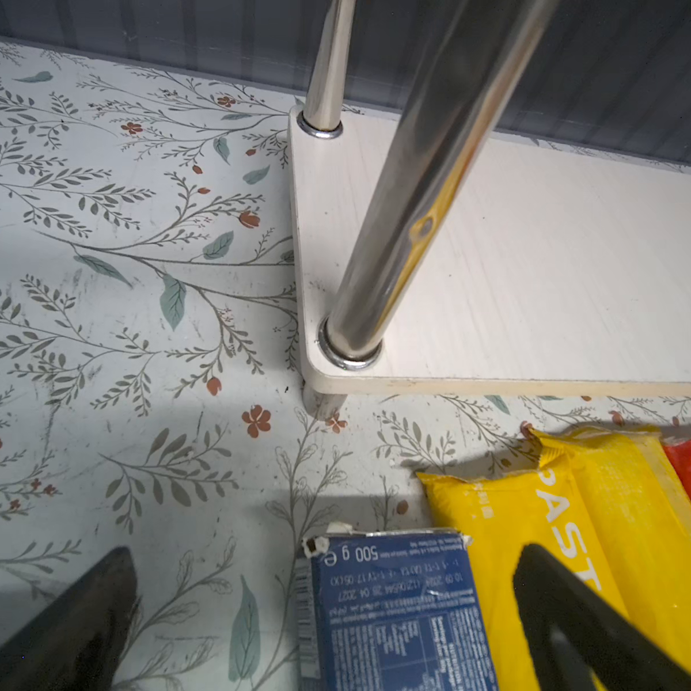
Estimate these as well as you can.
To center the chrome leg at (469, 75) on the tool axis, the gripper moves 3 cm to the right and 10 cm up.
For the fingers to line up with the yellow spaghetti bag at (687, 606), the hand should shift 17 cm to the right.
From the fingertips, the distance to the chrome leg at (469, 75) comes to 11 cm.
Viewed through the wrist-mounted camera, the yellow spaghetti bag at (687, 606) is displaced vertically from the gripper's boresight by 10 cm down.
